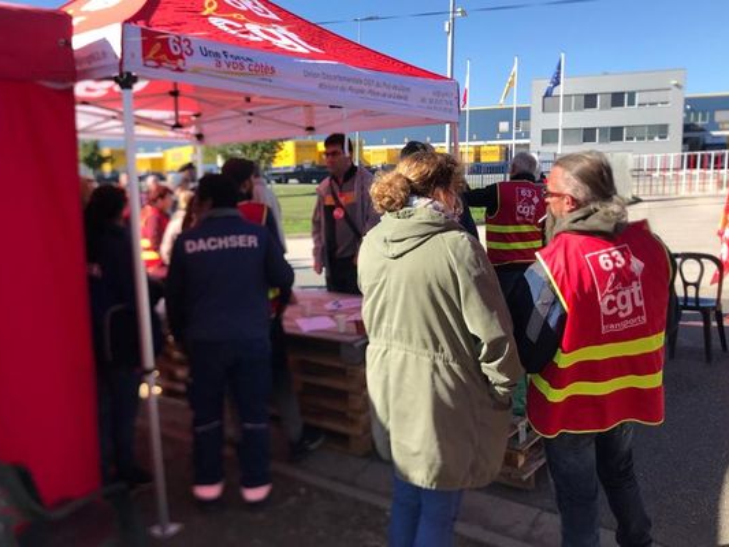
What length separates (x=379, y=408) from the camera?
2.35 metres

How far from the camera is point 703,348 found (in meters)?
5.93

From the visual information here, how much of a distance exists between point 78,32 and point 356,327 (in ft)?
7.18

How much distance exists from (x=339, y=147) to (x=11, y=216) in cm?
308

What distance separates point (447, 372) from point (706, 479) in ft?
7.67

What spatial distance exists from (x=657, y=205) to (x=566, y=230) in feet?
82.6

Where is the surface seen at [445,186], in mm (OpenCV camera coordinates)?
(286, -308, 2231)

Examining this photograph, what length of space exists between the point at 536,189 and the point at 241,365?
3.39m

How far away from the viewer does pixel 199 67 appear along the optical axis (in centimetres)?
304

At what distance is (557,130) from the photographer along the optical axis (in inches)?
1991

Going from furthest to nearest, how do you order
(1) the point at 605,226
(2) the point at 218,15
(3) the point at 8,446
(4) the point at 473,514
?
(2) the point at 218,15 → (4) the point at 473,514 → (3) the point at 8,446 → (1) the point at 605,226

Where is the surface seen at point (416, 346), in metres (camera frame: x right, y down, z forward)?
(0.18, 0.25, 2.18)

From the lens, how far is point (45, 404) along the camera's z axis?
272 cm

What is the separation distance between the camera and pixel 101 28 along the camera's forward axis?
2.89 metres

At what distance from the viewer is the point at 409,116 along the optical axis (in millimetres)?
4897

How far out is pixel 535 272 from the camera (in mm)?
2210

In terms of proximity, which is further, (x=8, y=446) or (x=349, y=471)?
(x=349, y=471)

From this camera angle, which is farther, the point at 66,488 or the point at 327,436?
the point at 327,436

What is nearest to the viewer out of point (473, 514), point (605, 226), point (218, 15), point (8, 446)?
point (605, 226)

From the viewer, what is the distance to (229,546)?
117 inches

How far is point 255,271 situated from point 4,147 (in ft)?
3.80

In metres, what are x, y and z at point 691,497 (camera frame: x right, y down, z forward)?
(1.76, 1.21, 3.37)

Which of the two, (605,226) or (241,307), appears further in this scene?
(241,307)
